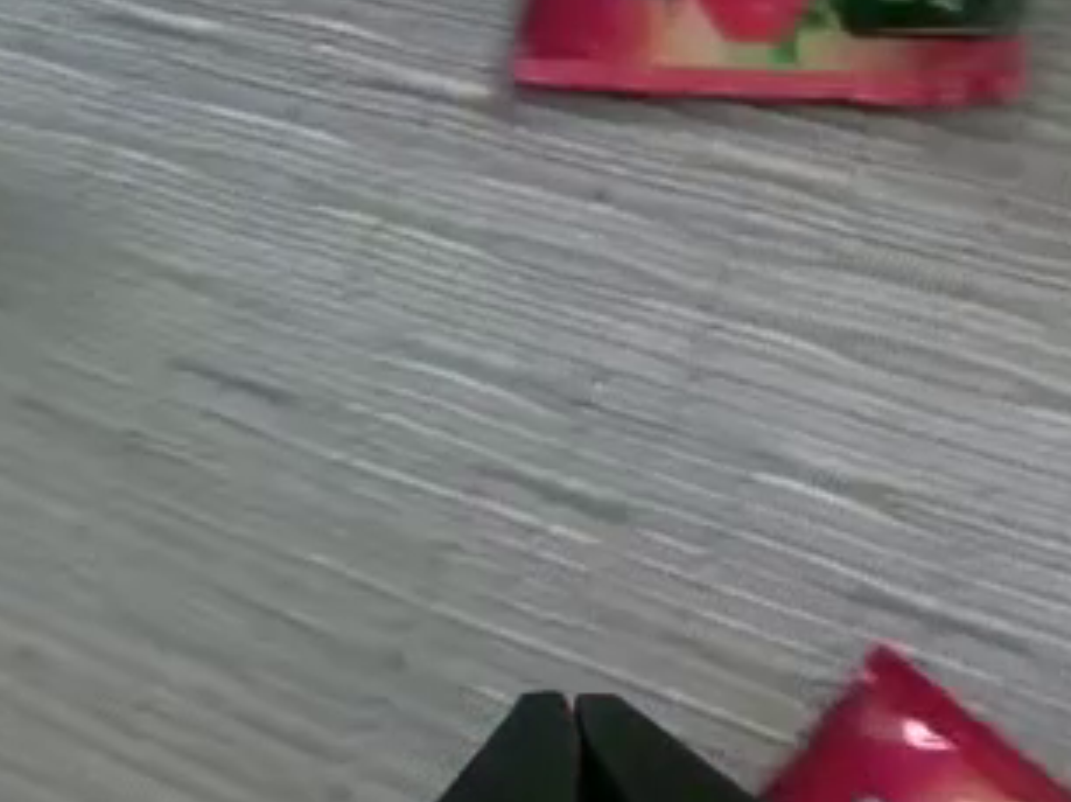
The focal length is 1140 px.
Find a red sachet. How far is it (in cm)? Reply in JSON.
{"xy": [719, 1], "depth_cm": 18.3}
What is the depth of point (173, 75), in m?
0.203
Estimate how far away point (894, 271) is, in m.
0.166
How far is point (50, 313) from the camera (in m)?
0.193
